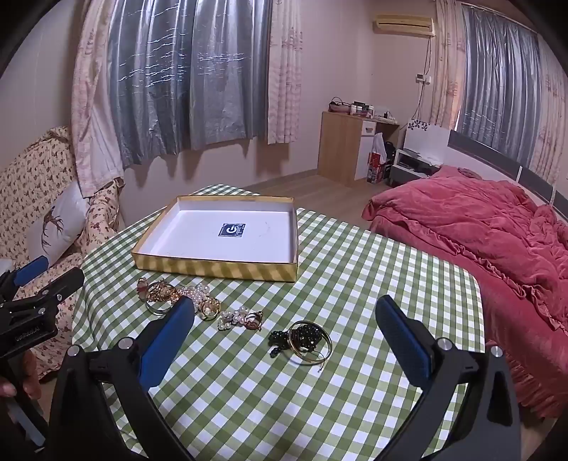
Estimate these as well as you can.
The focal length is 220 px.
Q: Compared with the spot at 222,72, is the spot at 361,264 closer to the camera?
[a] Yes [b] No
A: [a] Yes
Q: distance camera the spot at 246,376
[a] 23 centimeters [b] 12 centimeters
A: [a] 23 centimeters
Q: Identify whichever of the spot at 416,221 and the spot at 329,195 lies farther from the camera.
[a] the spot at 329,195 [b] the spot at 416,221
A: [a] the spot at 329,195
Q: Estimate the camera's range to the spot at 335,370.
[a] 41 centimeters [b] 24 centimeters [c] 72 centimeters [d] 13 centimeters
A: [b] 24 centimeters
